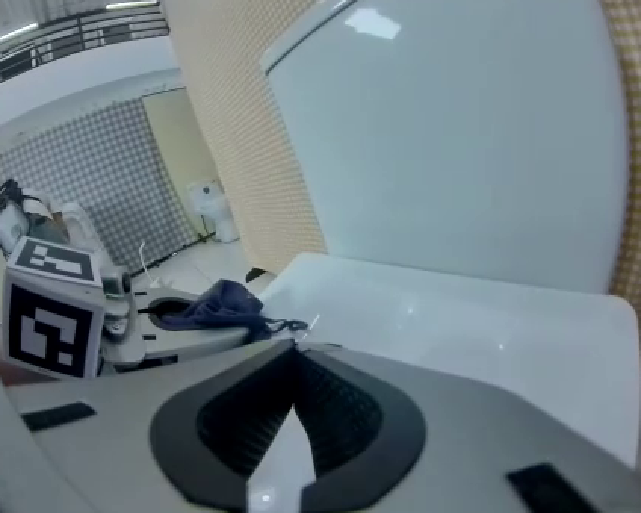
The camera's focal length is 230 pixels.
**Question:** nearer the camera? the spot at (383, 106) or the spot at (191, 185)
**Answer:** the spot at (383, 106)

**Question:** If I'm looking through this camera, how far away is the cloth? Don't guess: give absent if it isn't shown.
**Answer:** around 19.6 cm

